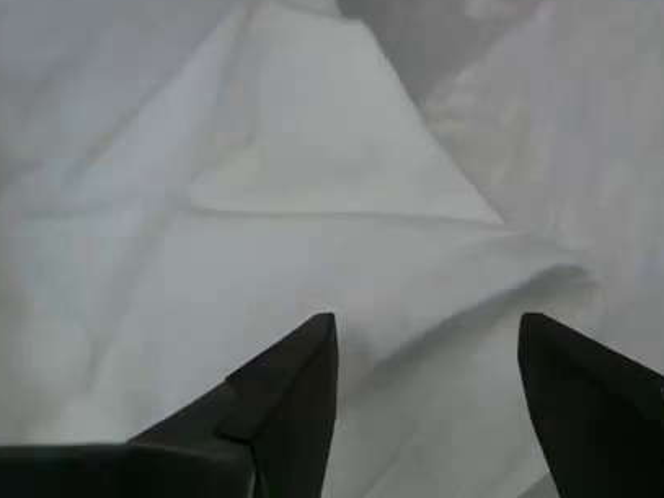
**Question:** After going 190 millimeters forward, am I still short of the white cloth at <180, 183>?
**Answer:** No

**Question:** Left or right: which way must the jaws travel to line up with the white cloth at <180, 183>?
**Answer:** Left for the white cloth at <180, 183>.

